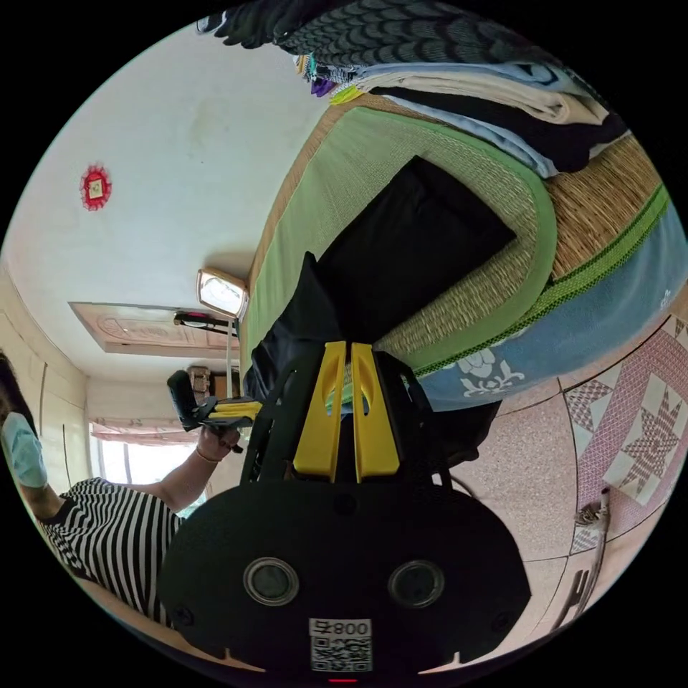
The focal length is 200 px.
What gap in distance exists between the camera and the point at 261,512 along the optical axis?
0.040 meters

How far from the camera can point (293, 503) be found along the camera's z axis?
43 mm

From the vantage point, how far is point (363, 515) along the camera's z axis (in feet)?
0.134

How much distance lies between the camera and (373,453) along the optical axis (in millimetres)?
63

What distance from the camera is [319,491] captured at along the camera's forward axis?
4.6cm

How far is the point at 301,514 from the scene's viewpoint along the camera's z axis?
0.041 meters
